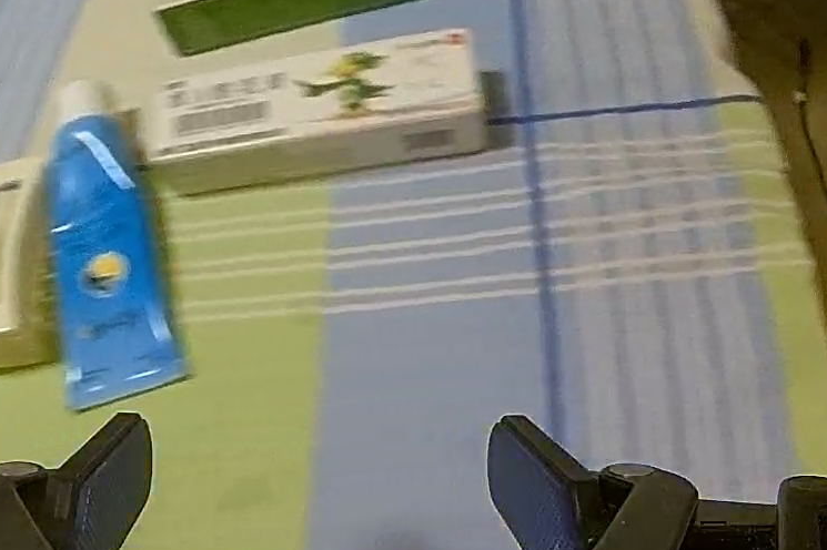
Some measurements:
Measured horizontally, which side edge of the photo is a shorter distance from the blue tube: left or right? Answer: Left
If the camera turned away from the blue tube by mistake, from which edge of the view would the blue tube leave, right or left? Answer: Left
